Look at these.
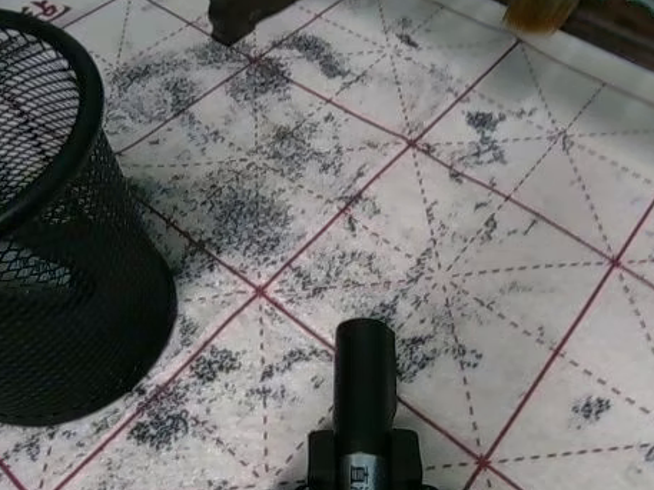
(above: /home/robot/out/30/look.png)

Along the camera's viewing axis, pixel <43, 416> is 178 mm out.
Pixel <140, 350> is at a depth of 188 mm.
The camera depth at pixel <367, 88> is 278 mm.
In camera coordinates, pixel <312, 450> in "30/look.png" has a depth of 149 mm.
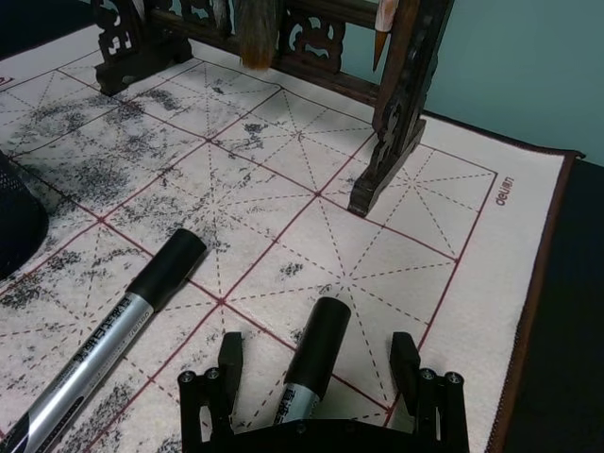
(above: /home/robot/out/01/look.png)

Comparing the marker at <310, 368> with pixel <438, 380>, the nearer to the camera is pixel <438, 380>.
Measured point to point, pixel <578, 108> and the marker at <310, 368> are 276 mm apart.
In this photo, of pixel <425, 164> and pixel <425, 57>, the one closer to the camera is pixel <425, 57>.
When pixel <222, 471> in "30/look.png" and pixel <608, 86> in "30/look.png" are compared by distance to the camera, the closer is pixel <222, 471> in "30/look.png".
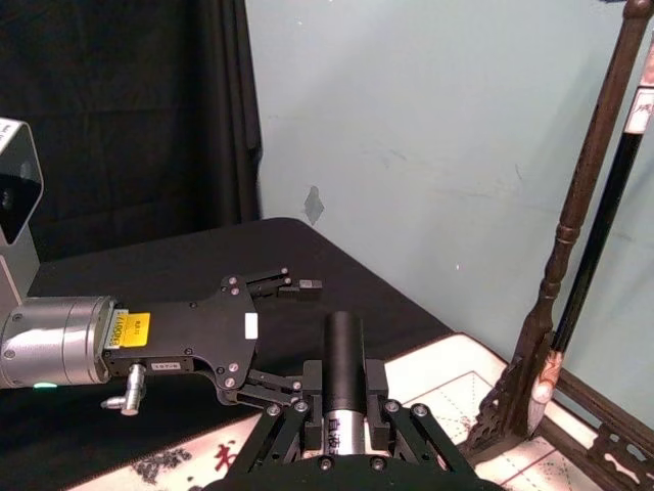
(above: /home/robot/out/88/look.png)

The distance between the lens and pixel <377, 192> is 564 mm.
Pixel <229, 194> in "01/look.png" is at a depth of 248 mm.
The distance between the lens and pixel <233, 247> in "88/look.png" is 678 mm.
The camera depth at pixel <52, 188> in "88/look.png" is 744 mm.
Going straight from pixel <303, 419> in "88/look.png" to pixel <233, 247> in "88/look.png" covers 561 mm.
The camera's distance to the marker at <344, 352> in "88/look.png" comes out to 162 mm.
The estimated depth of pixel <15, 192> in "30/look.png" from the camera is 210 mm.
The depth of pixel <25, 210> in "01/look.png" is 207 mm.
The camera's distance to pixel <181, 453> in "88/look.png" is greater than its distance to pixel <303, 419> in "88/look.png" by 189 mm.
